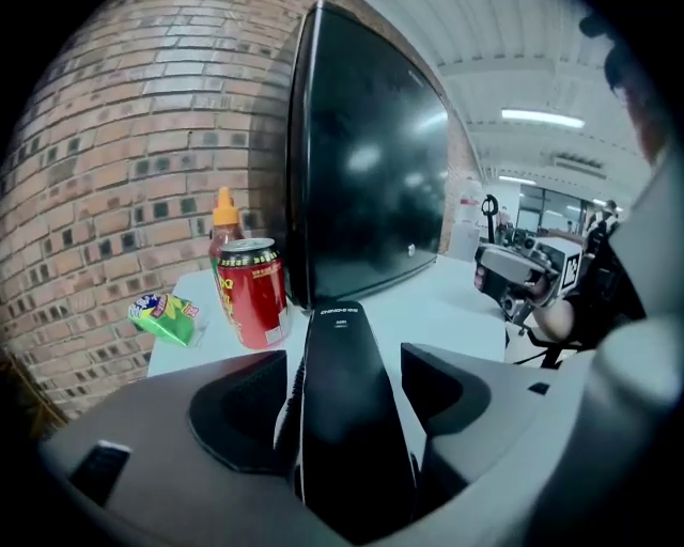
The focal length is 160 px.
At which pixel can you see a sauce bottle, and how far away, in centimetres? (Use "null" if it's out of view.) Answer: (222, 219), 16.2 centimetres
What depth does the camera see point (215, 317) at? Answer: Roughly 19.7 centimetres
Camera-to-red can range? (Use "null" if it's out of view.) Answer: Roughly 13.4 centimetres
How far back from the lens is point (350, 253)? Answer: Roughly 21.2 centimetres
